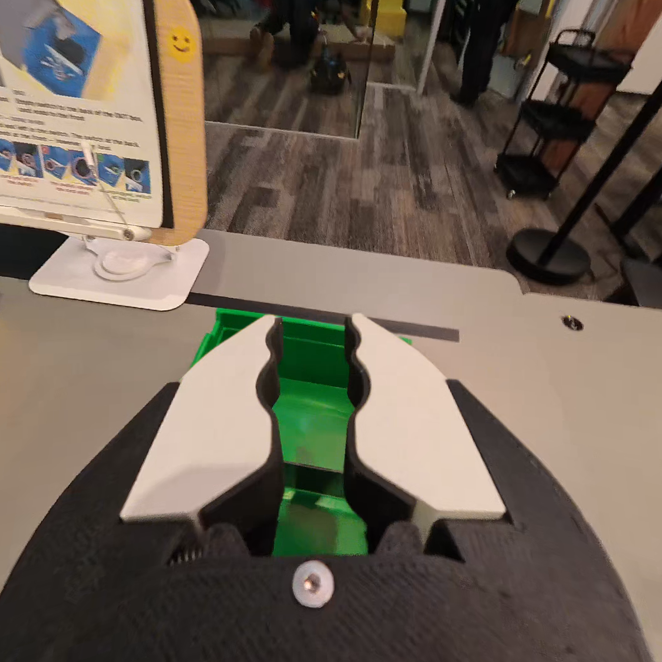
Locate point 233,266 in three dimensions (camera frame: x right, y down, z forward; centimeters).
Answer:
(-16.2, -10.4, 56.9)

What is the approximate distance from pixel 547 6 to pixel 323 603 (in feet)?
14.290

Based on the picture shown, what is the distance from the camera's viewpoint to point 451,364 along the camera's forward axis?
1.613 feet

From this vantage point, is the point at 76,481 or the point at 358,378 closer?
the point at 76,481

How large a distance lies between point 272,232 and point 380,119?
1783 mm

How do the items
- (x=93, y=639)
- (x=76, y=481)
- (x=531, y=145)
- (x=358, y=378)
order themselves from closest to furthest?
(x=93, y=639), (x=76, y=481), (x=358, y=378), (x=531, y=145)

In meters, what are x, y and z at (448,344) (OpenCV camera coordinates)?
(0.168, 0.021, 0.514)

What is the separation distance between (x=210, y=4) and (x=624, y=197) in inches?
189.65

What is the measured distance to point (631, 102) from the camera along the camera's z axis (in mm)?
3790

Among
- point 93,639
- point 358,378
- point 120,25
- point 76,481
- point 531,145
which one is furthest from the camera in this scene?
point 531,145

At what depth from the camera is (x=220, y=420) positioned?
0.081 m

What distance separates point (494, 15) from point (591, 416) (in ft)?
12.062

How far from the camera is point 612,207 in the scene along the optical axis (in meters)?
2.321

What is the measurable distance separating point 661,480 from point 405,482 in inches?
22.51

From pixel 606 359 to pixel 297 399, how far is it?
0.501 m

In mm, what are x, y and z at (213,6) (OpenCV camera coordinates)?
(-1373, -3735, 4099)

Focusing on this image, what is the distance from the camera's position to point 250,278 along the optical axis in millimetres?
556

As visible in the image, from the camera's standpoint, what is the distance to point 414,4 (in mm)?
3152

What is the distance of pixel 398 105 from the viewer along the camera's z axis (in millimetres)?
3167

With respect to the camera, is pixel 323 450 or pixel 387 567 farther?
pixel 323 450

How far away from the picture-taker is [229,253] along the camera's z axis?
1.924ft

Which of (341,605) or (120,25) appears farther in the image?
(120,25)

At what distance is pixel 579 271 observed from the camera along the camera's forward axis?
5.648 ft
